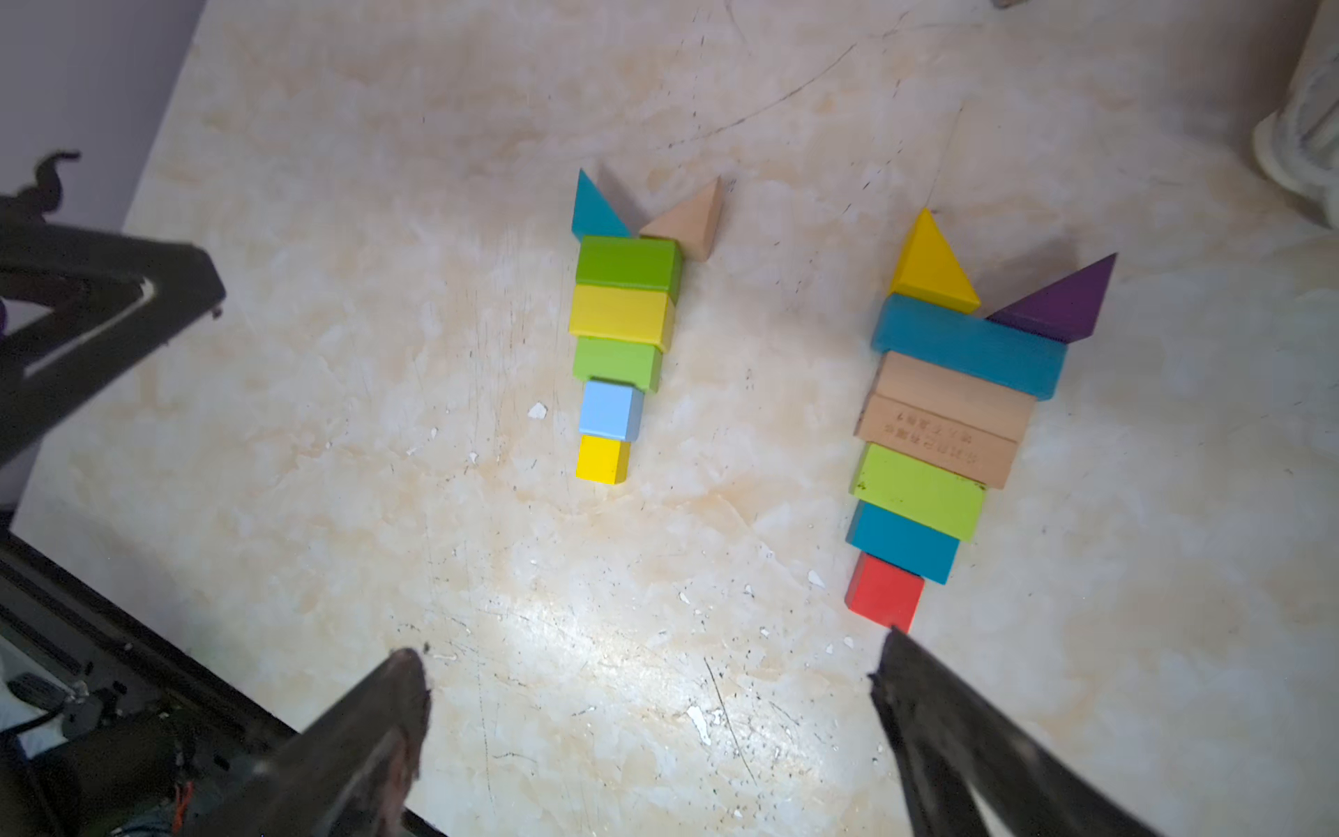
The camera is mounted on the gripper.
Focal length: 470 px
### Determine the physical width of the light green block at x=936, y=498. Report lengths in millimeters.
29 millimeters

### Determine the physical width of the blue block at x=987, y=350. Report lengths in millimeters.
28 millimeters

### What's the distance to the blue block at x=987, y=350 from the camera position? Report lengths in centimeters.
25.3 centimeters

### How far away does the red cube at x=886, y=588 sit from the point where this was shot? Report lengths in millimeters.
251 millimeters

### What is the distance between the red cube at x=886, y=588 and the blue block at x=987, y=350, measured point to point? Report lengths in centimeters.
13.1 centimeters

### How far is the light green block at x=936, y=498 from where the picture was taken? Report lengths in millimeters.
251 millimeters

